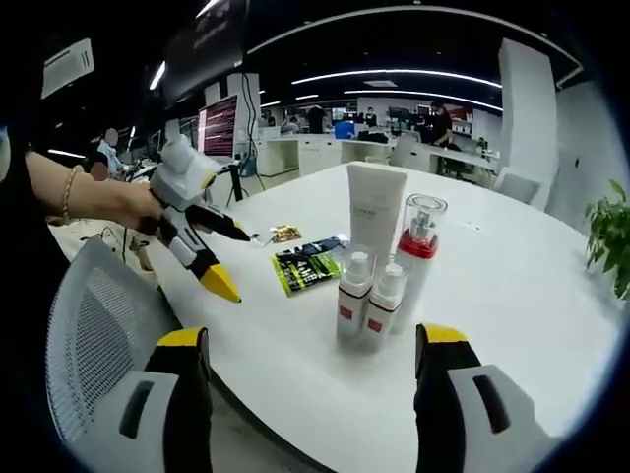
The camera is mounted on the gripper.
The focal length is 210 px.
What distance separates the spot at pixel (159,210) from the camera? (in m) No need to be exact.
0.20 meters

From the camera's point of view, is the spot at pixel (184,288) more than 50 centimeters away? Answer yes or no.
no

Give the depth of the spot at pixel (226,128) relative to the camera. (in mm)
613 millimeters

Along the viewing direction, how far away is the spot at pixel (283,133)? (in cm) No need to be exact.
388 centimeters

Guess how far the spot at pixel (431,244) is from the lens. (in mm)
173 millimeters

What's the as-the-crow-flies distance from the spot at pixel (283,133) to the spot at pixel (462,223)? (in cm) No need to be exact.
412 centimeters

